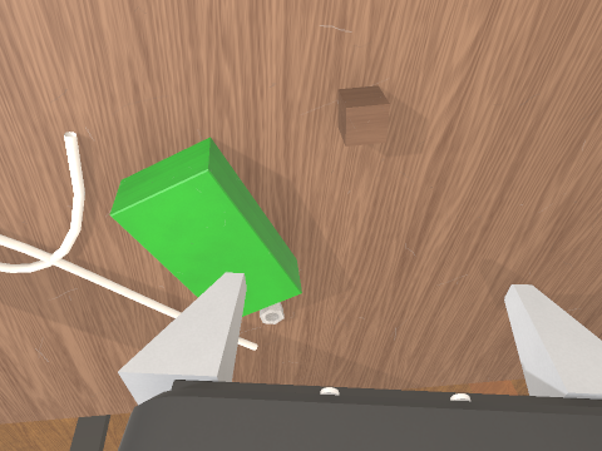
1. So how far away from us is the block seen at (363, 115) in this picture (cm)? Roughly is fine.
24 centimeters
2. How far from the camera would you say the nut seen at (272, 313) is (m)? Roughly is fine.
0.38 meters
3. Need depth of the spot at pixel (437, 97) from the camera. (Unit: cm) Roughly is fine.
26 centimeters
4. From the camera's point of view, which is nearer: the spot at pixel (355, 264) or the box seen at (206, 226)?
the box seen at (206, 226)
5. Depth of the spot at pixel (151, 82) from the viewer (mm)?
234 millimeters
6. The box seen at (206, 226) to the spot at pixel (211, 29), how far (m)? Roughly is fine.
0.11 meters
